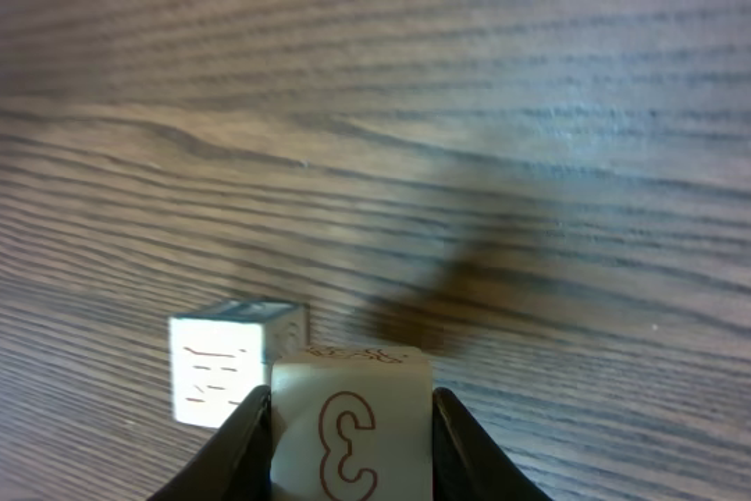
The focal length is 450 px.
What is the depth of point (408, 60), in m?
0.13
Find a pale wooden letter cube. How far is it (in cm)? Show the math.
Position in the image: (349, 394)
Endpoints: (271, 423), (430, 423)
Size in pixels = 430 - 271 = 159 px
Physical size ≈ 2.9 cm
Depth = focal length · physical size / size in pixels = 450 · 2.9 / 159 = 8.2 cm
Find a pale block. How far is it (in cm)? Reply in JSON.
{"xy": [230, 340], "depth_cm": 12.0}
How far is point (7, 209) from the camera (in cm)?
18.4
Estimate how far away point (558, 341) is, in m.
0.12
